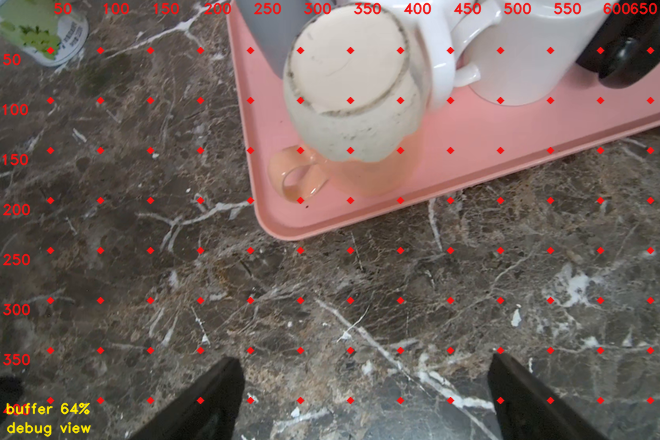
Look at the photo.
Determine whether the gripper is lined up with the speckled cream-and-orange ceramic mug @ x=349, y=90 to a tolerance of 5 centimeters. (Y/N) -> N
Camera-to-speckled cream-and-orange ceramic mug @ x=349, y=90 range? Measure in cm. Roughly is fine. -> Maybe 14 centimeters.
